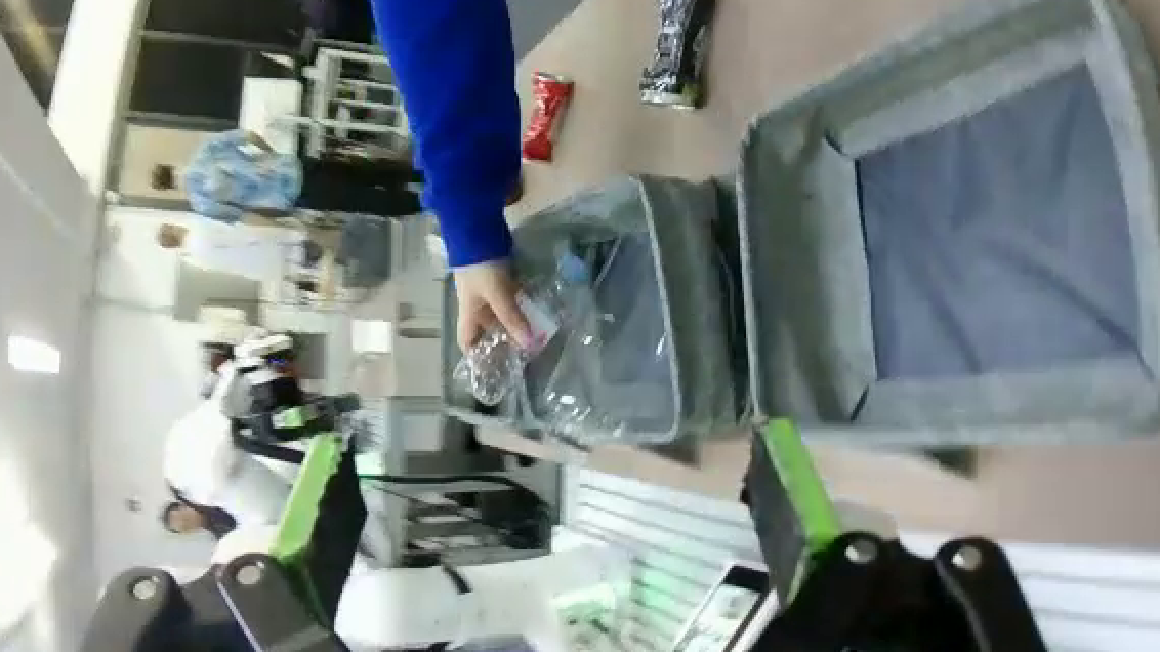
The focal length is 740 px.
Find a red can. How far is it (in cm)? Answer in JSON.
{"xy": [554, 91], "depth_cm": 95.0}
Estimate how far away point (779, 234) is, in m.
0.506
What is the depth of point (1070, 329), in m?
0.332
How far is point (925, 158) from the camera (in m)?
0.441
